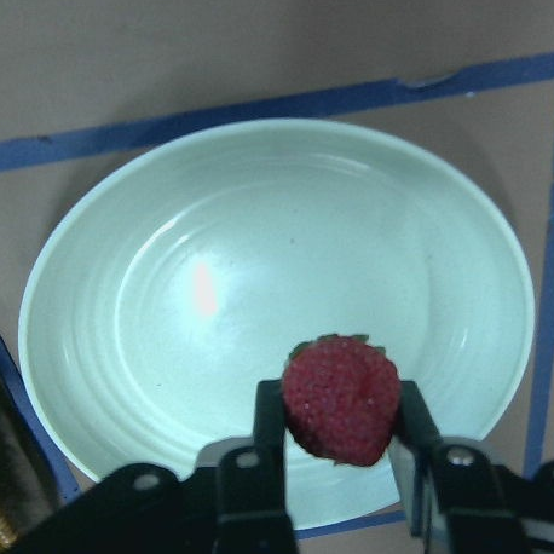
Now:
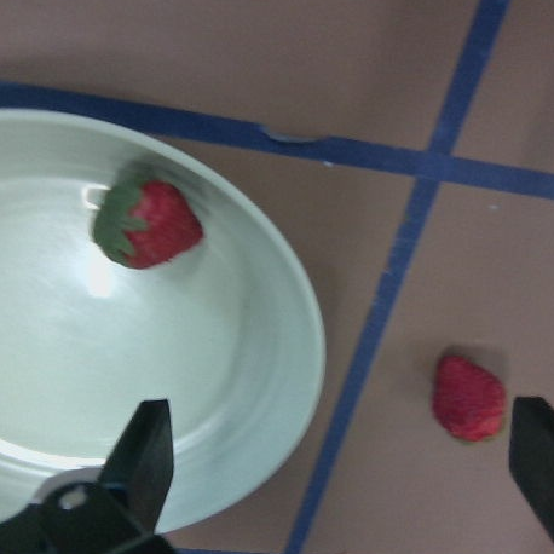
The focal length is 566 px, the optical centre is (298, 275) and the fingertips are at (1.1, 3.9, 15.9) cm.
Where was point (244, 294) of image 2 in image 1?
[426, 245]
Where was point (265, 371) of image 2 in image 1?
[466, 313]
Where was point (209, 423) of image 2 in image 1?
[422, 379]
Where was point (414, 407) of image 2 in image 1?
out of view
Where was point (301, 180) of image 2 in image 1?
[448, 119]
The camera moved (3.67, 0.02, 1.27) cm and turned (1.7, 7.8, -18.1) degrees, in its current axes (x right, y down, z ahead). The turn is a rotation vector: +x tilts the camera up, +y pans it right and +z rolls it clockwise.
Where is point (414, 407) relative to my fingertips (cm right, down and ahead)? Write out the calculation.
Match in image 1: out of view, so can't triangulate
Depth by eye ≈ 26.2 cm
Right of the camera = (x - centre x) · depth / focal length = (414 - 298) · 26.2 / 566 = 5.4 cm
Down from the camera = (y - centre y) · depth / focal length = (407 - 275) · 26.2 / 566 = 6.1 cm
From the fingertips = (right, down, depth) - fingertips = (5.4, 6.1, 26.2) - (1.1, 3.9, 15.9) = (4.3, 2.2, 10.3) cm
Between the fingers? no
